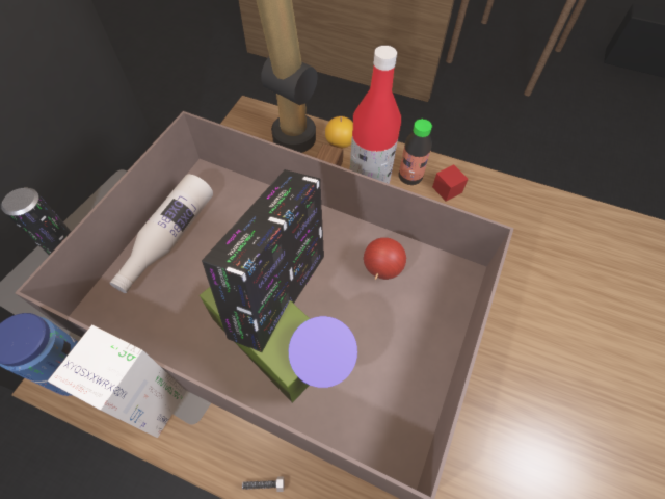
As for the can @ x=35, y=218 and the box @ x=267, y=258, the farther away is the can.
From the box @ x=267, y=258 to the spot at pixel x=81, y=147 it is 797 mm.
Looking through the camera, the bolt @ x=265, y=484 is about 586 mm away.
